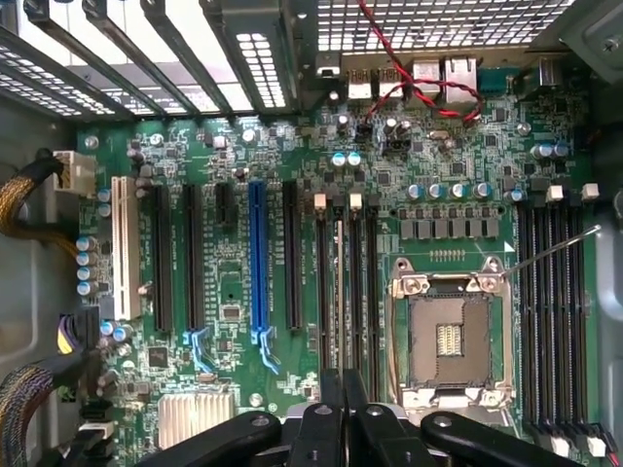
In this picture, how far from the camera is point [274, 87]? 19.7 cm
In this picture, how far from the camera is point [280, 187]? 24.1 cm
In this picture, how far from the camera is point [88, 350]? 22.7 cm
In this picture, how far from the camera is point [49, 23]? 13.8 cm
In this picture, how far from the camera is point [184, 247]? 24.0 cm
